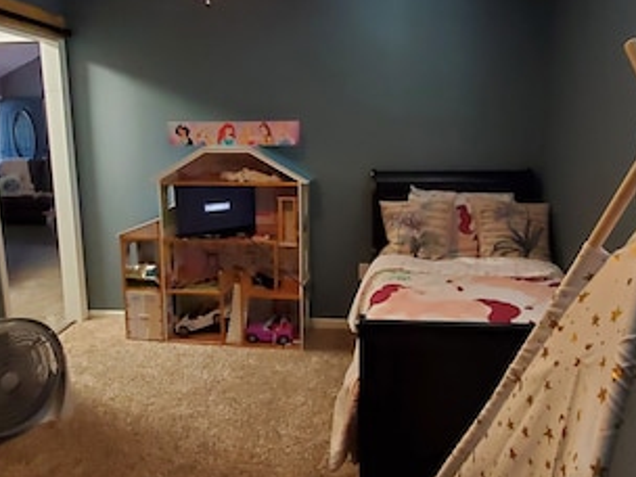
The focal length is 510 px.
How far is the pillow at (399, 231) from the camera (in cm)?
293.8
